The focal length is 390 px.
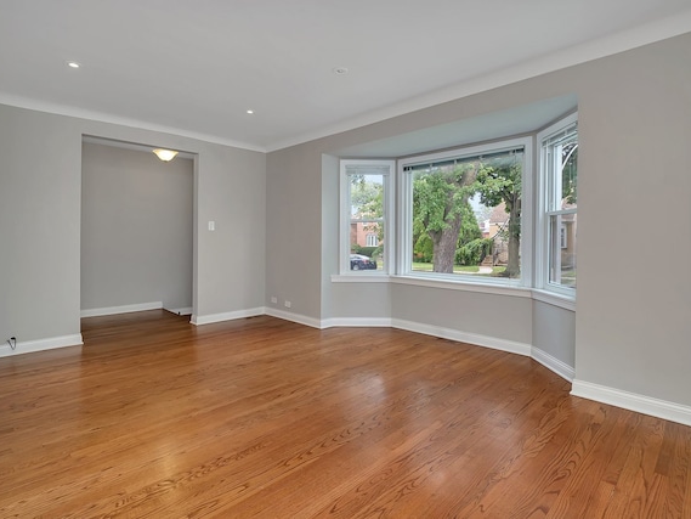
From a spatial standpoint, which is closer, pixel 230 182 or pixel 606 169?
pixel 606 169

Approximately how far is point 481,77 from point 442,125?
0.56 m

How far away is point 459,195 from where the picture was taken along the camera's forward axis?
15.5ft

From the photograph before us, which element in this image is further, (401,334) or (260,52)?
(401,334)

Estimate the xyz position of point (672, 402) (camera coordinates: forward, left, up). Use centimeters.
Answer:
(255, -217, -95)

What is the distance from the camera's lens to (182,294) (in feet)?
22.9

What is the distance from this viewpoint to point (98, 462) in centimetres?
212

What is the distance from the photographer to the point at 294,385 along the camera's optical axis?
3.23 metres

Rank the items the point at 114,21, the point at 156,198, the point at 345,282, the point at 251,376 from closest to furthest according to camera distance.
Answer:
1. the point at 114,21
2. the point at 251,376
3. the point at 345,282
4. the point at 156,198

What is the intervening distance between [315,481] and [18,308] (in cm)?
391

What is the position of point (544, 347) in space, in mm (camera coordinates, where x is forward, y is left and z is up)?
(3690, -1909, -837)

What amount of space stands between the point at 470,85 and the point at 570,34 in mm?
918

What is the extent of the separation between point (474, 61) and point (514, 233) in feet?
6.39

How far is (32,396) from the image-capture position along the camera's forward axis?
119 inches

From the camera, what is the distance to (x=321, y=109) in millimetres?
4252

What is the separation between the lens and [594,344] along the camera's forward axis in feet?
9.46

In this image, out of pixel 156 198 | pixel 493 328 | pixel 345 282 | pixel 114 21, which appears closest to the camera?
pixel 114 21

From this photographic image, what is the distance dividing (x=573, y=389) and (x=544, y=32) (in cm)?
261

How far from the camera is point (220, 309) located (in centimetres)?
568

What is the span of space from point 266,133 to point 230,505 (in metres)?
4.46

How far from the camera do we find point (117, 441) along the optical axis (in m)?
2.34

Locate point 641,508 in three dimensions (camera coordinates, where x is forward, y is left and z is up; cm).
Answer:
(174, -134, -113)
